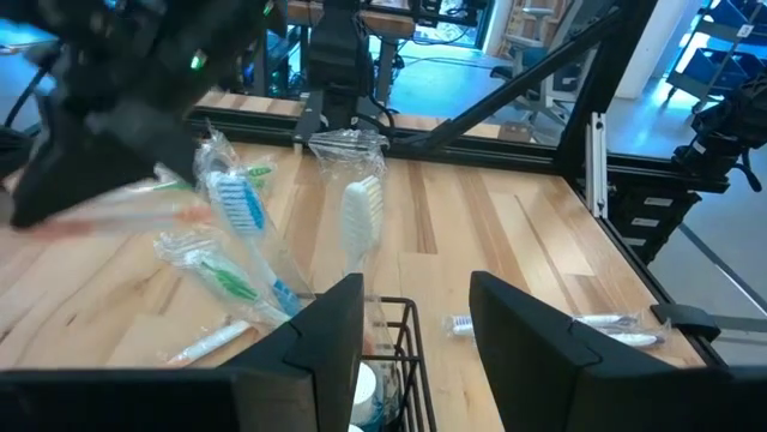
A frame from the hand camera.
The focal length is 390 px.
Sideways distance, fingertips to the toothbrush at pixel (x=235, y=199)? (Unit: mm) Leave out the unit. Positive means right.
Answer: -69
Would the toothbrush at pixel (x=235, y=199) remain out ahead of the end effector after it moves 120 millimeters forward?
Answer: No.
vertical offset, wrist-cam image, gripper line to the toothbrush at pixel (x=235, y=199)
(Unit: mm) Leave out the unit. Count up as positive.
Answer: +11
